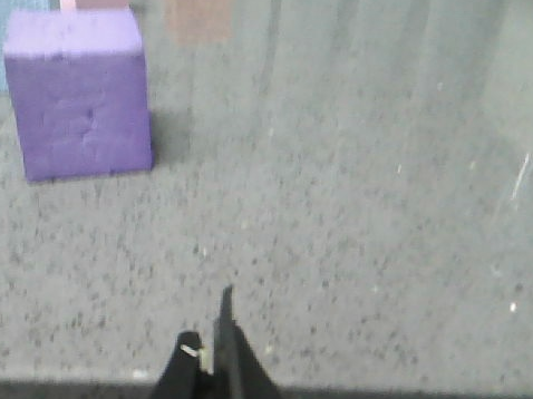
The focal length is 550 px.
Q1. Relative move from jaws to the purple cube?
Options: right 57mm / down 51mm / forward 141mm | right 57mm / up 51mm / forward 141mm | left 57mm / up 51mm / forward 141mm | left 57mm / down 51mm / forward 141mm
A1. left 57mm / up 51mm / forward 141mm

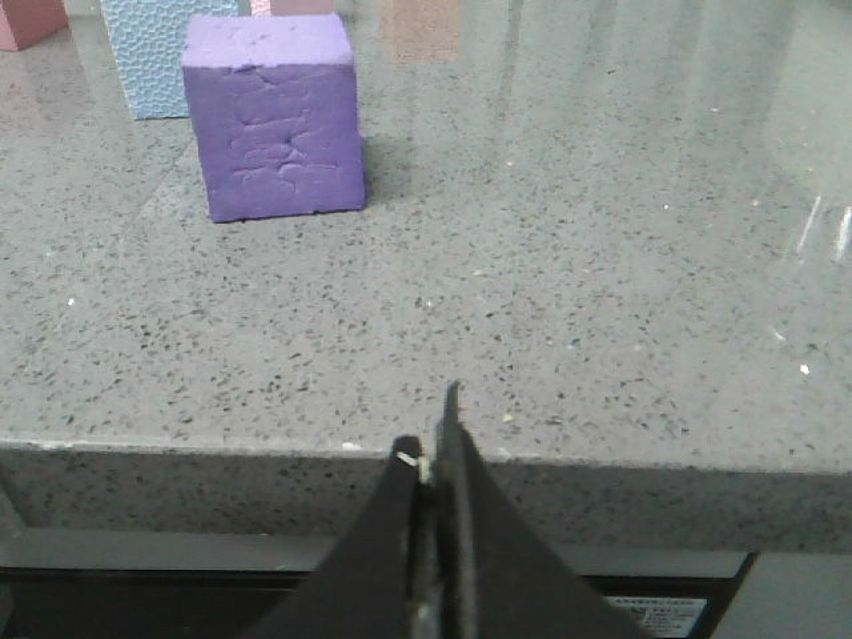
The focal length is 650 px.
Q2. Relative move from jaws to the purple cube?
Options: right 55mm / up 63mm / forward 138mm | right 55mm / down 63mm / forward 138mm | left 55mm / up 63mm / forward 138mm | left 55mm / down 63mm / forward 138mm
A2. left 55mm / up 63mm / forward 138mm

